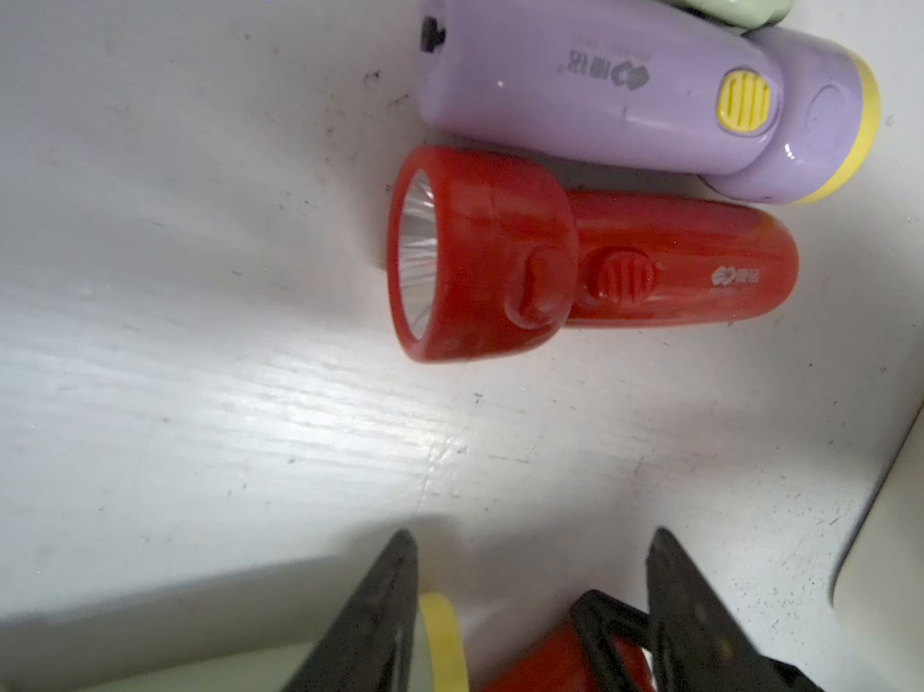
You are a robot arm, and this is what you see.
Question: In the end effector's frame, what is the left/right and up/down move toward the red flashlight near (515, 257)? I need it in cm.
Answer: left 0.3, up 4.8

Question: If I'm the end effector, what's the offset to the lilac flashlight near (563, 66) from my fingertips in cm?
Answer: right 0.7, up 8.0, forward 4.0

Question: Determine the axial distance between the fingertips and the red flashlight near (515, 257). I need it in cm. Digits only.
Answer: 2.5

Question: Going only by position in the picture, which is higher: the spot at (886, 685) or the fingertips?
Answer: the fingertips

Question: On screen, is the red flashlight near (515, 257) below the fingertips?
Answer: no

